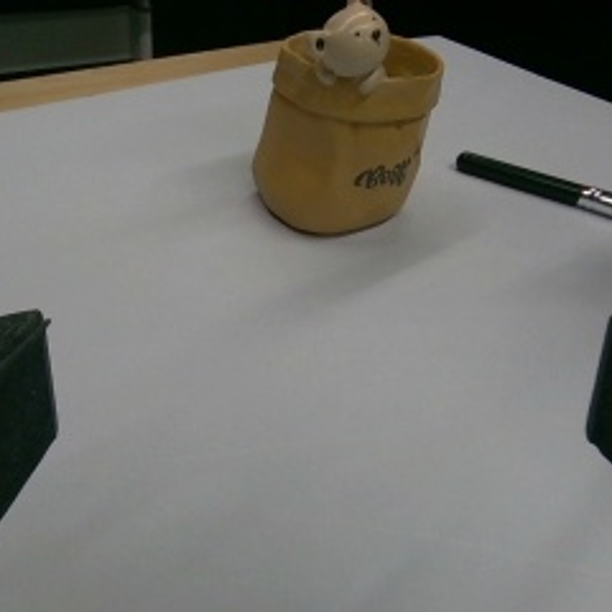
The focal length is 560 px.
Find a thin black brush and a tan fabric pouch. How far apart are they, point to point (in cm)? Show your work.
Thin black brush: pixel (541, 182), depth ≈ 32.8 cm
Tan fabric pouch: pixel (350, 141), depth ≈ 24.3 cm
Difference in the image plane ≈ 12.7 cm
Depth difference = 32.8 - 24.3 = 8.5 cm
Total distance = sqrt(difference in the image plane^2 + depth difference^2) = sqrt(12.7^2 + 8.5^2) = 15.3 cm
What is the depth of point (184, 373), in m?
0.202
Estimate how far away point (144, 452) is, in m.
0.175
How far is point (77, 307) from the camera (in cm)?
22.1
